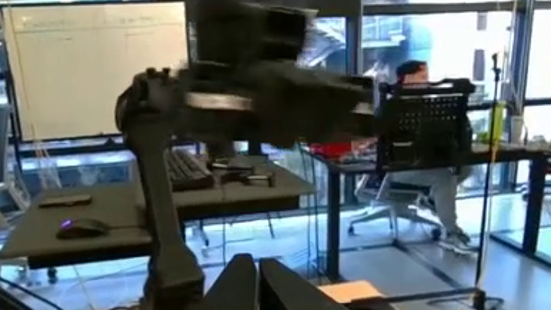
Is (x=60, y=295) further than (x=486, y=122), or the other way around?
(x=486, y=122)

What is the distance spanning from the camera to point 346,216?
11.961 ft

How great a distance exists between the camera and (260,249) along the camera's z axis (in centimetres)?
322.2

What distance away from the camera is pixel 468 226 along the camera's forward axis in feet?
11.50

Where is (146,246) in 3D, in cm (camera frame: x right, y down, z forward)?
(-30.7, 21.7, 106.1)

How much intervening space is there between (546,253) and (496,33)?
179.9cm

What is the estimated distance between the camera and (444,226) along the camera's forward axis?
327.9 cm

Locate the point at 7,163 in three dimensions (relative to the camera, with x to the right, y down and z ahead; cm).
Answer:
(-168.6, 4.9, 274.5)

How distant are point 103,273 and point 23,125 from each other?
1.16 metres

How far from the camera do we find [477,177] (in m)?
3.73

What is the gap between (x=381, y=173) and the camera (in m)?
2.41

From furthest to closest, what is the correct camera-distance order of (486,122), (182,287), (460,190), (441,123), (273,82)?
1. (460,190)
2. (486,122)
3. (441,123)
4. (182,287)
5. (273,82)

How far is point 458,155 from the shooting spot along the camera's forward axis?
2528mm

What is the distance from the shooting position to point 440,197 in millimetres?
3250

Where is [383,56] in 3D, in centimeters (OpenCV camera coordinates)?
(82.1, -75.6, 379.0)

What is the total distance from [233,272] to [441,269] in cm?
311.7

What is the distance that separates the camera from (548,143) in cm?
277.5

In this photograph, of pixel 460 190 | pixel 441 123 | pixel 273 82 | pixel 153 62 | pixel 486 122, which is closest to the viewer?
pixel 273 82

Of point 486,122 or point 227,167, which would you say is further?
point 486,122

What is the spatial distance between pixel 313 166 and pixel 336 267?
66.8 cm

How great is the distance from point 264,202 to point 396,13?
302.0cm

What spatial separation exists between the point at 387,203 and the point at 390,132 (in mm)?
1225
